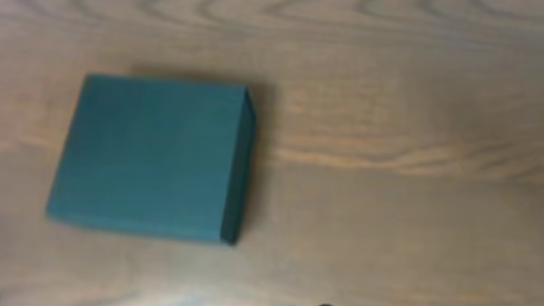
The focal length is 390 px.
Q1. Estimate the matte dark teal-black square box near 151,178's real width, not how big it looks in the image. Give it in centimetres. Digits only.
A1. 21.4

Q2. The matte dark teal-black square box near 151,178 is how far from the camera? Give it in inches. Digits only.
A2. 17.0

